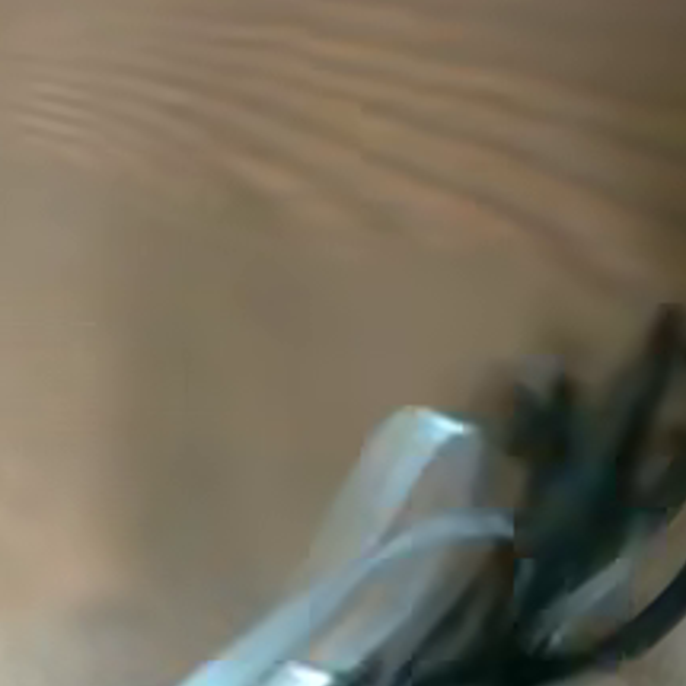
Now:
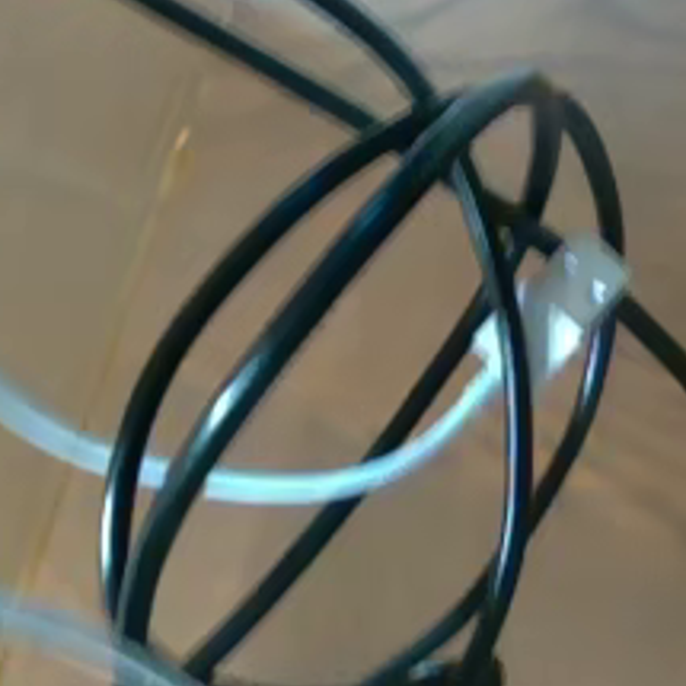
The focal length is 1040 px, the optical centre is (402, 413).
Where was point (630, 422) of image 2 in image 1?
[311, 96]
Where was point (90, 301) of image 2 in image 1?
out of view
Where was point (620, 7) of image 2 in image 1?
out of view
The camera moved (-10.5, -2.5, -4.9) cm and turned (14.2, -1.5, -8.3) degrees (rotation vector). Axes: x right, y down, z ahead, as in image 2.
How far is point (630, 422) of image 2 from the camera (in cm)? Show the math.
Same point in image 1: (311, 96)
Lens distortion: small
Without the rotation = (311, 96) rotated by (-14.2, 1.5, 8.3) degrees = (368, 355)
Parallax in x = 368 - 630 = -262 px
Pixels from centre = 368 - 402 = -34 px
Depth = (focal length · move right - pixels from centre · move ahead) / parallax = (1040 · (-10.5) - (-34) · (-4.9)) / (-262) = (-10920 - 166.6) / (-262) = -11086.6 / (-262) = 42.3 cm
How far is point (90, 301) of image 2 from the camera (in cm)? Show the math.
Same point in image 1: out of view, so can't triangulate
Depth by eye ≈ 93.1 cm
